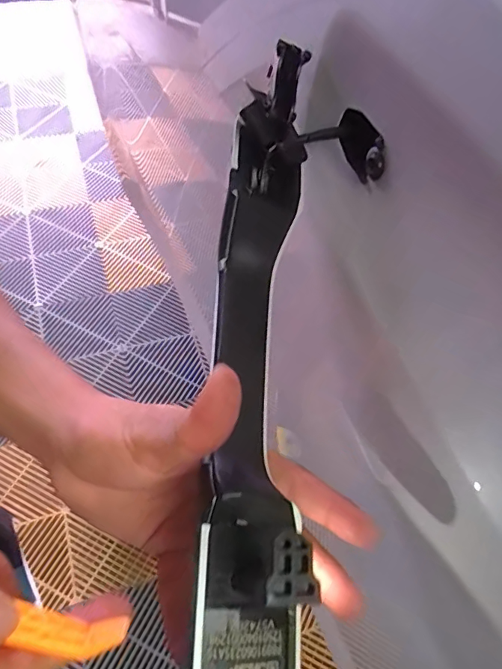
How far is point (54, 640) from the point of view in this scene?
0.156 metres

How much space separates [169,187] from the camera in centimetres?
114.7

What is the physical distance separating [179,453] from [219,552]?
0.043 metres

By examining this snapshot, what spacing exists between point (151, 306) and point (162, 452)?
3.880 feet

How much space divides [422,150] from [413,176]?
0.038 feet

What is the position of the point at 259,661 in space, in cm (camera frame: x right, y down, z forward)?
(0.3, 12.5, 16.9)

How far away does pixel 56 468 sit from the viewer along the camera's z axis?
24.1 cm

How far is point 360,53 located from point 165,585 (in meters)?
0.268

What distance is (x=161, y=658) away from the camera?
892mm

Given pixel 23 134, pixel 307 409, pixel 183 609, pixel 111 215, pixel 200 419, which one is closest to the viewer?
pixel 200 419

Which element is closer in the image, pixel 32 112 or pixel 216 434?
pixel 216 434

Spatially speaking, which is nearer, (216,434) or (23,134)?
(216,434)

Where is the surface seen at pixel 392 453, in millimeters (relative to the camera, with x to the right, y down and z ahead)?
(79, 66, 253)

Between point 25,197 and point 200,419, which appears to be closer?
point 200,419

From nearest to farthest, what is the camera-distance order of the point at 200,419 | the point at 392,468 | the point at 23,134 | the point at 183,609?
the point at 200,419 < the point at 183,609 < the point at 392,468 < the point at 23,134

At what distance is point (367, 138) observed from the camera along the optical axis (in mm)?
232

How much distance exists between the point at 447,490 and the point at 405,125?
0.167 m

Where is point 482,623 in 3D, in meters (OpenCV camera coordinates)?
(0.111, 0.139, 0.210)

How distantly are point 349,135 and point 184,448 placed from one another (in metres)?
0.174

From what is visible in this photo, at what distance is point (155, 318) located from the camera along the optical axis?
133.6cm

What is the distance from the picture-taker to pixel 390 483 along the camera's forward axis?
26.1cm

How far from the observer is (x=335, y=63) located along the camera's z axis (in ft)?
0.781

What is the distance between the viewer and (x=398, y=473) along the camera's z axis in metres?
0.251
